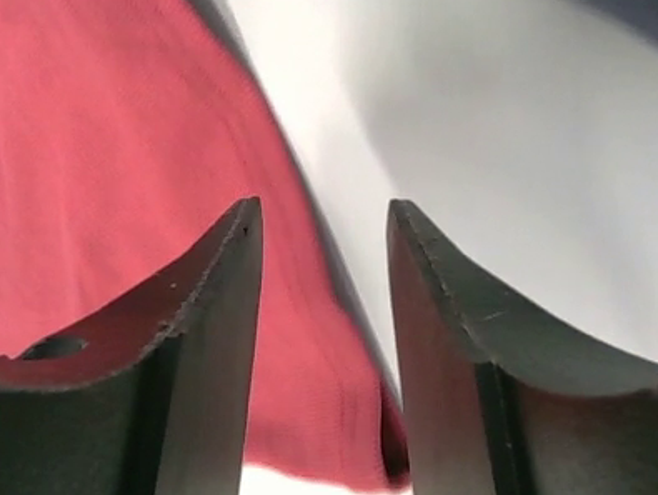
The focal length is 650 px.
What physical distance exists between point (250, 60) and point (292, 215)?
4.8 centimetres

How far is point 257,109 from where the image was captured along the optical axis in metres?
0.191

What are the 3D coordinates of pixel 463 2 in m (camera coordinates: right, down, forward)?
(0.032, -0.058, 0.150)

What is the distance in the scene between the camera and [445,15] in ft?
0.506

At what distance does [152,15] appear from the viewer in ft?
0.653

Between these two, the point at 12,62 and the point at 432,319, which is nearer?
the point at 432,319

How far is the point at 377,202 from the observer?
0.183 m

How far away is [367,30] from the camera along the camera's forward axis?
0.168 m

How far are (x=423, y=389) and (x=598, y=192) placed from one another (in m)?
0.076

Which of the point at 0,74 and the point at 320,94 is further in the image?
the point at 0,74

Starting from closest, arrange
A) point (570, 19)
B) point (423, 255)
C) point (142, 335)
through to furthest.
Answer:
point (142, 335) < point (423, 255) < point (570, 19)

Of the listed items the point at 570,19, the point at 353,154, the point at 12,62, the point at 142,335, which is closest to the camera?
the point at 142,335

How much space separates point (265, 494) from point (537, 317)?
0.198 meters

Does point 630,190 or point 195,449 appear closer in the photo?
point 195,449

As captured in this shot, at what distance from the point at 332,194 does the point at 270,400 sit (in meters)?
0.083

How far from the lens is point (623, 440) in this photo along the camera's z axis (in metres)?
0.037

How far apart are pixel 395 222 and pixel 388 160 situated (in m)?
0.057

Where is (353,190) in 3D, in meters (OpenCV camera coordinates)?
(0.007, -0.016, 0.186)

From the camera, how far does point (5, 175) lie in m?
0.275

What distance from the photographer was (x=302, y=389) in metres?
0.222

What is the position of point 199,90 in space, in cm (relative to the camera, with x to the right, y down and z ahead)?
(-4.1, -4.9, 20.1)

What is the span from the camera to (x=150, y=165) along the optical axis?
22.0 cm

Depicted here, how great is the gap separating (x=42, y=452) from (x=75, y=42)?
7.95 inches
